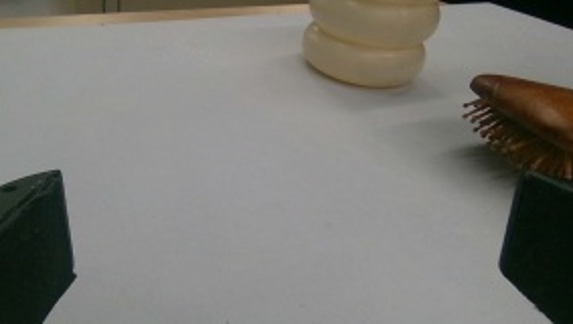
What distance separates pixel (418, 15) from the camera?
338mm
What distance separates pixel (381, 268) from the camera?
198mm
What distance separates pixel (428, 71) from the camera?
425mm
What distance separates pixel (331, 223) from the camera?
218mm
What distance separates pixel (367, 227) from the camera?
221mm
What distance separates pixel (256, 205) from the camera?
220mm
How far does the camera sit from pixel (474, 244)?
224mm
